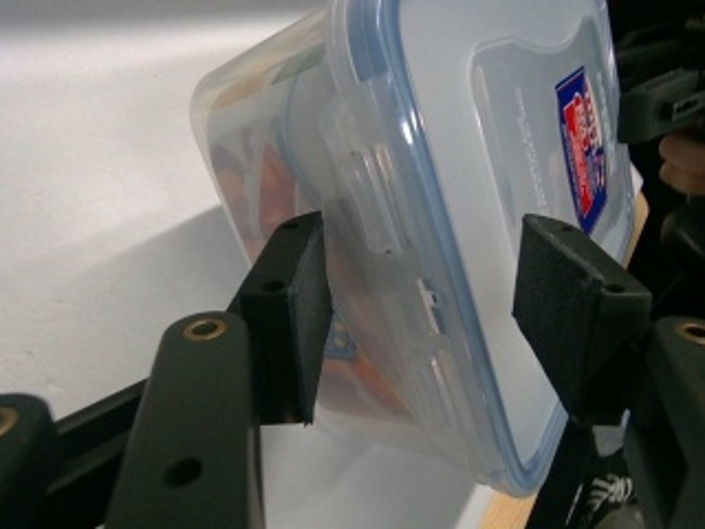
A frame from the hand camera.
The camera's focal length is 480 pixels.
From the look of it, point (419, 287) is 11 cm from the camera.
The distance separating point (230, 362) and point (384, 82) is roughly 6 cm.
The distance of point (419, 287) from point (413, 142) is about 3 cm.
